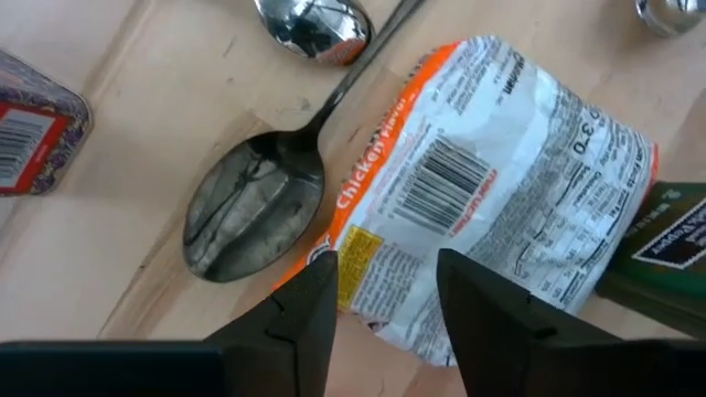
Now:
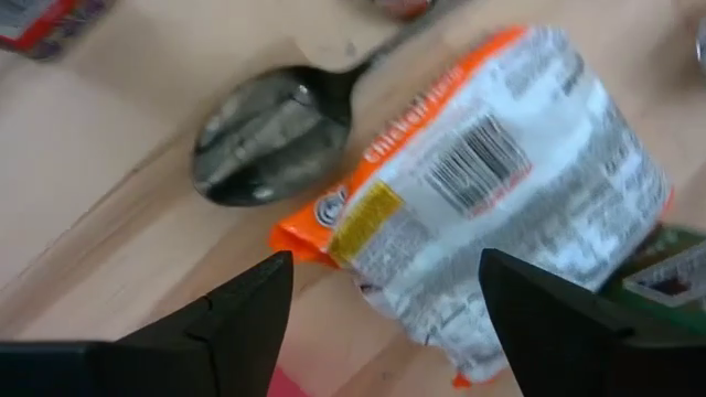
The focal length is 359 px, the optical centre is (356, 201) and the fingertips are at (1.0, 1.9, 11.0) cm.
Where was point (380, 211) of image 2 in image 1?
[362, 252]
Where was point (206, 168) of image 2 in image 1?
[198, 253]
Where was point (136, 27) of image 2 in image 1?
[114, 139]
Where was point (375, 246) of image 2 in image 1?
[369, 286]
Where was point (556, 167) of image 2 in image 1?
[521, 165]
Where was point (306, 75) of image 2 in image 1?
[268, 141]
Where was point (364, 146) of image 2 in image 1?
[337, 193]
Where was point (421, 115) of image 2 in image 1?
[379, 152]
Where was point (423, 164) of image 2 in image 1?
[389, 199]
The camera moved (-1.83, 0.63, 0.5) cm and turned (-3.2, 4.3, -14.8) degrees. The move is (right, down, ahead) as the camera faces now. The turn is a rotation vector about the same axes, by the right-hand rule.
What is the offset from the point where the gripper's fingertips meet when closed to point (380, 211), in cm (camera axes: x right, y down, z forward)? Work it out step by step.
Match in image 1: (362, 252)
Lens distortion: small
Corrected for the turn = (362, 252) rotated by (3.2, -4.3, 14.8) degrees = (325, 228)
Parallax in x = 325 − 380 = -55 px
Pixels from centre = 325 − 356 = -31 px
Depth = (focal length × move right − pixels from centre × move ahead) ÷ parallax = (359 × (-1.83) − (-31) × 0.5) ÷ (-55) = (-656.97 − (-15.5)) ÷ (-55) = -641.47 ÷ (-55) = 11.7 cm
Right of the camera = (x − centre x) × depth ÷ focal length = (380 − 356) × 11.7 ÷ 359 = 0.8 cm
Down from the camera = (y − centre y) × depth ÷ focal length = (211 − 201) × 11.7 ÷ 359 = 0.3 cm
From the fingertips = (right, down, depth) − fingertips = (0.8, 0.3, 11.7) − (1.0, 1.9, 11.0) = (-0.2, -1.6, 0.7) cm
Between the fingers? maybe
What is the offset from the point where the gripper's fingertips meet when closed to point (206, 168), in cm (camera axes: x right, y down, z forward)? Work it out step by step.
Match in image 1: (198, 253)
Lens distortion: small
Corrected for the turn = (198, 253) rotated by (3.2, -4.3, 14.8) degrees = (160, 188)
Parallax in x = 160 − 206 = -46 px
Pixels from centre = 160 − 356 = -196 px
Depth = (focal length × move right − pixels from centre × move ahead) ÷ parallax = (359 × (-1.83) − (-196) × 0.5) ÷ (-46) = (-656.97 − (-98)) ÷ (-46) = -558.97 ÷ (-46) = 12.2 cm
Right of the camera = (x − centre x) × depth ÷ focal length = (206 − 356) × 12.2 ÷ 359 = -5.1 cm
Down from the camera = (y − centre y) × depth ÷ focal length = (168 − 201) × 12.2 ÷ 359 = -1.1 cm
From the fingertips = (right, down, depth) − fingertips = (-5.1, -1.1, 12.2) − (1.0, 1.9, 11.0) = (-6.1, -3.0, 1.2) cm
Between the fingers? no
